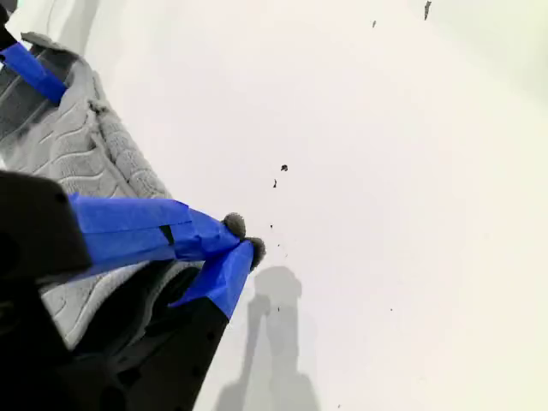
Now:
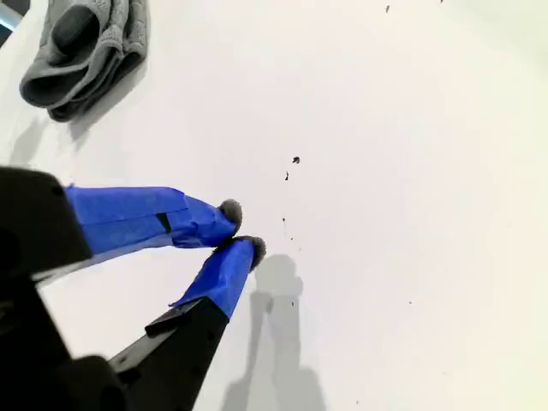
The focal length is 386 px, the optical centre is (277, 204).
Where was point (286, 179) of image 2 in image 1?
[274, 186]
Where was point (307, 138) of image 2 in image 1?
[294, 147]
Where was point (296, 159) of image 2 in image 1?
[284, 167]
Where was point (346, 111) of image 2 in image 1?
[330, 121]
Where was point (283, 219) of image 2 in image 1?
[271, 226]
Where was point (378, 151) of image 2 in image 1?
[362, 160]
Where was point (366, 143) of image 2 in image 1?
[350, 151]
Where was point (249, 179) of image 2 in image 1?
[239, 187]
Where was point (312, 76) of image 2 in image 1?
[298, 87]
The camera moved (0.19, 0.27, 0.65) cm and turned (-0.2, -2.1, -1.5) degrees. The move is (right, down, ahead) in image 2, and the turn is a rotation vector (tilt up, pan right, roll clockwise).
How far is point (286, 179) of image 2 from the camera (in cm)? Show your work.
Same point in image 1: (274, 186)
Lens distortion: small
With the camera's turn undone = (274, 186) rotated by (0.2, 2.1, 1.5) degrees = (289, 185)
Parallax in y = 185 - 179 = 6 px, too small to triangulate
Depth ≈ 16.9 cm
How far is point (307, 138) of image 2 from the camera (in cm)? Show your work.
Same point in image 1: (294, 147)
Lens distortion: small
With the camera's turn undone = (294, 147) rotated by (0.2, 2.1, 1.5) degrees = (310, 146)
Parallax in y = 146 - 138 = 8 px, too small to triangulate
Depth ≈ 16.9 cm
